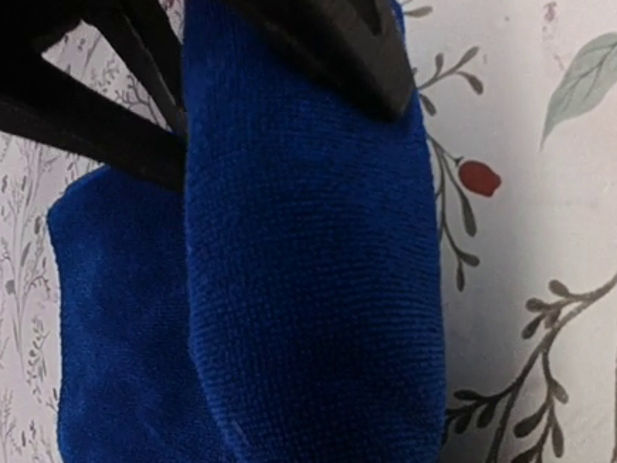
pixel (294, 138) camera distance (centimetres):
7
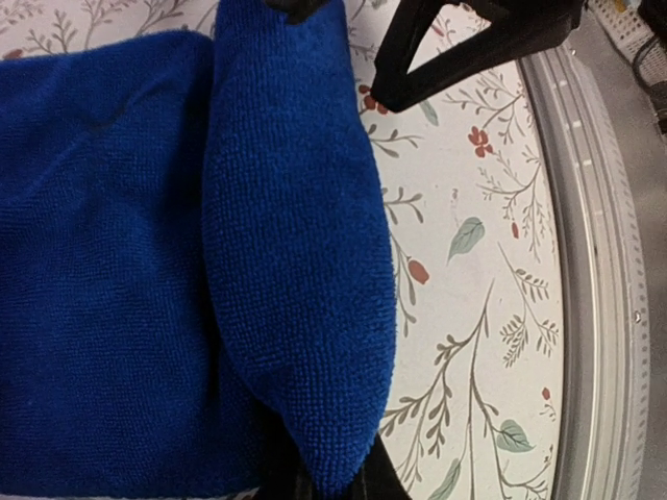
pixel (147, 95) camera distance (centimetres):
10
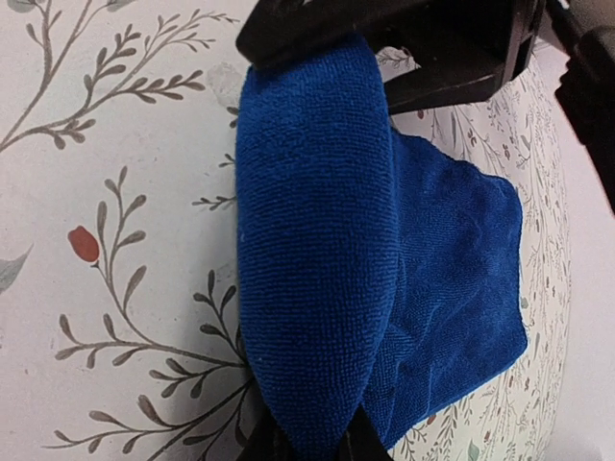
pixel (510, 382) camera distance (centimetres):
23
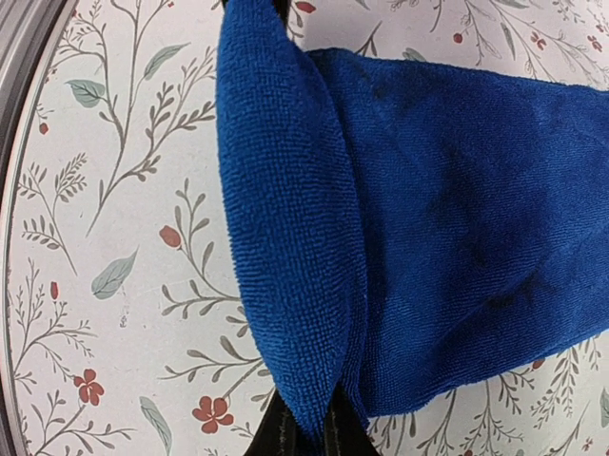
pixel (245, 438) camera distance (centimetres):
12
